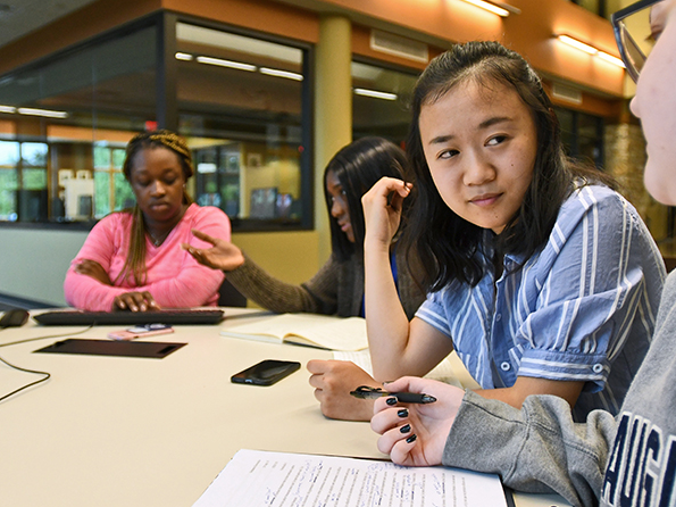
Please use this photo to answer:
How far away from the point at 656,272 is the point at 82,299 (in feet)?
6.23

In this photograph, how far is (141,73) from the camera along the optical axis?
4.51 metres

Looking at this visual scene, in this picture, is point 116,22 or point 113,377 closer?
point 113,377

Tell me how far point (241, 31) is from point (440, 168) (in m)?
3.78

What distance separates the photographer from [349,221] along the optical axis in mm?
2203

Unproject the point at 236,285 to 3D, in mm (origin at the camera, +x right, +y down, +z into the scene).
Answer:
(-362, 115, 2262)

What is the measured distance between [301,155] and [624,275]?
13.7 ft

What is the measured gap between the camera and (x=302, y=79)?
16.6 ft

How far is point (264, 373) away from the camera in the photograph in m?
1.33

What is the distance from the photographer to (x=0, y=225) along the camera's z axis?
6.32 meters

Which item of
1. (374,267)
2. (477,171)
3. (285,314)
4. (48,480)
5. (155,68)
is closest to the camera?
(48,480)

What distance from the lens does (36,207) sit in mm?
5816

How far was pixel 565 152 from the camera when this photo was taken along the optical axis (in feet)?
4.12

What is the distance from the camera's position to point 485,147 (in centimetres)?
117

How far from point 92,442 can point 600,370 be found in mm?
771

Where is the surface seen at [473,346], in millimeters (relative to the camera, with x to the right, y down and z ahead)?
(270, 187, 1316)

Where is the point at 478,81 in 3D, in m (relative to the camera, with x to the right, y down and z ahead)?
(0.25, -0.31, 1.17)

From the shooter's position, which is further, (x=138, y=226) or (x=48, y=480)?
(x=138, y=226)

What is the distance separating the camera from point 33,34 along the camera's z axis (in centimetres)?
561

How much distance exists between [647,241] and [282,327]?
1.05m

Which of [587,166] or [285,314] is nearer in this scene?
[587,166]

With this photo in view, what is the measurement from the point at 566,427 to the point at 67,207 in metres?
5.32

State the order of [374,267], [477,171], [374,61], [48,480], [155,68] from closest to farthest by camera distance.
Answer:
[48,480]
[477,171]
[374,267]
[155,68]
[374,61]
